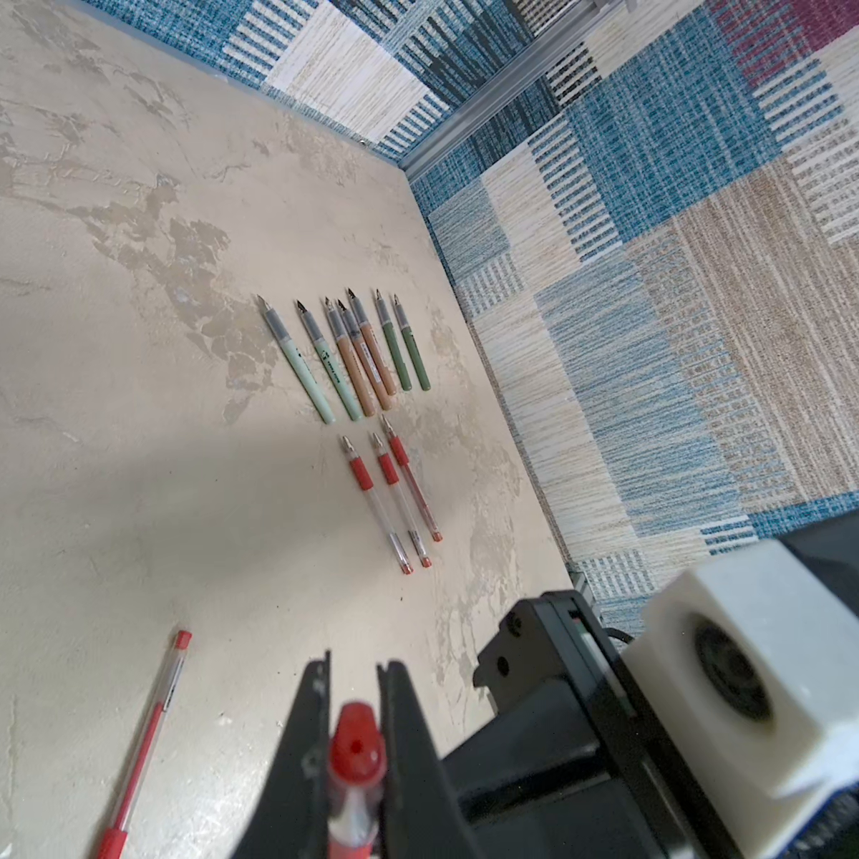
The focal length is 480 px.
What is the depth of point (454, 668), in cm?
46.5
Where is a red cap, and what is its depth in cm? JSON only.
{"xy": [359, 744], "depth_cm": 7.3}
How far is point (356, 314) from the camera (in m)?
0.548
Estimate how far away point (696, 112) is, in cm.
64.2
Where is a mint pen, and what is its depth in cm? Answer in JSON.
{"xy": [311, 326], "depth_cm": 47.0}
